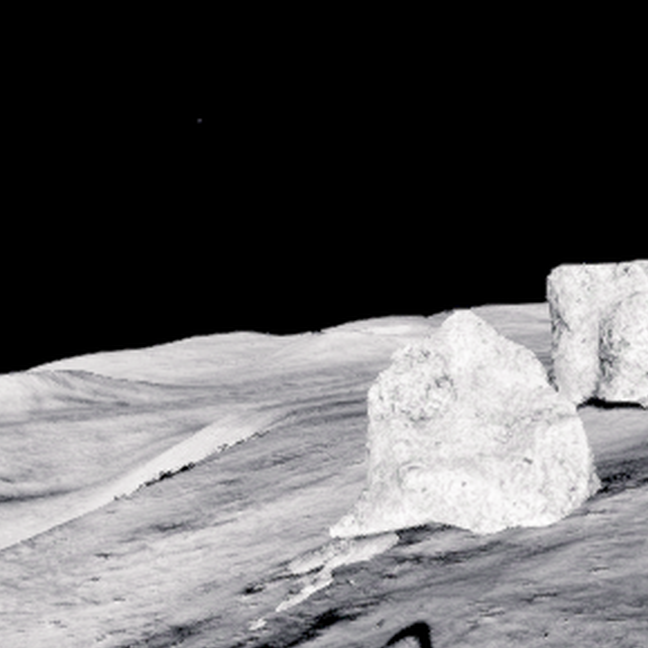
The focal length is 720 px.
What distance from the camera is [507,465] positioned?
19.4 meters

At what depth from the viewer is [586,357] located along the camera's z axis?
101 ft

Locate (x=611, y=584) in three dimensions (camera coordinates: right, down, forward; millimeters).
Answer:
(5103, 4697, 13882)

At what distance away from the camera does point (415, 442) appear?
20.8 m

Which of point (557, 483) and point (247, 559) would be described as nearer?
point (557, 483)

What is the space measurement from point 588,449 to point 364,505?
248 inches

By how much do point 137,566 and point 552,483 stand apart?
21.3m

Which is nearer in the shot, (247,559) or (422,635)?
(422,635)

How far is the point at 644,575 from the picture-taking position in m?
13.9

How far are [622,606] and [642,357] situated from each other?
17.0 meters

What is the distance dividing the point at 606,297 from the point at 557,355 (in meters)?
3.51

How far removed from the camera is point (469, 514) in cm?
1886

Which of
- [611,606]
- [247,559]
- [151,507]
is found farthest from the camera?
[151,507]

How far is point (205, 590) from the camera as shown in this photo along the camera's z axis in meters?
25.6

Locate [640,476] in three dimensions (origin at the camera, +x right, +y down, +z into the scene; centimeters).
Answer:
(821, 400, 2012)

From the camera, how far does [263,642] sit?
59.6 ft

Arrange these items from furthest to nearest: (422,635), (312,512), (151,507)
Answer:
1. (151,507)
2. (312,512)
3. (422,635)

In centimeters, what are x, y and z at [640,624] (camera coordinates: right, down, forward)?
(477, 460, 1185)

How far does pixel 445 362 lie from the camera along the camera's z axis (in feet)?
76.5

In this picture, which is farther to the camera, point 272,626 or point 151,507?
point 151,507

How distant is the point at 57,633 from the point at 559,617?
72.4 feet

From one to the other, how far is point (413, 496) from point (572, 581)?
565 centimetres

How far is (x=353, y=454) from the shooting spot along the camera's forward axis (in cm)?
4042
